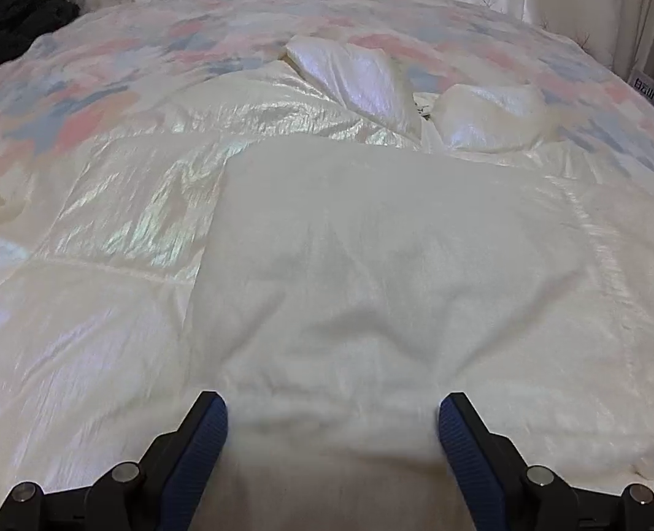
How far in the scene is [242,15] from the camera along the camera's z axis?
1.774 ft

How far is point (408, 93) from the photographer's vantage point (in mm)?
245

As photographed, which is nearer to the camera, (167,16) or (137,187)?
(137,187)

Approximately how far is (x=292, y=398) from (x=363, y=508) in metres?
0.04

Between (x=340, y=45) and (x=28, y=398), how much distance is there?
27.7 cm

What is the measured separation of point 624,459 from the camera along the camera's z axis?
0.10 meters

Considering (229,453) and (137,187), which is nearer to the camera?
(229,453)

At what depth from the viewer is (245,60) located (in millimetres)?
384

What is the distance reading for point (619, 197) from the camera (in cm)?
22.2

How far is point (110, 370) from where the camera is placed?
0.11m

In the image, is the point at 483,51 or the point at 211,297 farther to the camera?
the point at 483,51

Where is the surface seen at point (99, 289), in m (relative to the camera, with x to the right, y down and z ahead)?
(-0.094, 0.008, 0.136)

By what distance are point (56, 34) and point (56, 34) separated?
0.039ft

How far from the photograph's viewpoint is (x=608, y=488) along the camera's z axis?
0.313ft

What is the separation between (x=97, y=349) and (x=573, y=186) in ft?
0.94

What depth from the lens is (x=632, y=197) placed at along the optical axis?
0.23m

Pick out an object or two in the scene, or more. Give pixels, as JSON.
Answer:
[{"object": "large cream puffy jacket", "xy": [378, 254]}]

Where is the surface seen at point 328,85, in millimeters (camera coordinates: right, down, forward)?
(1, -117, 226)
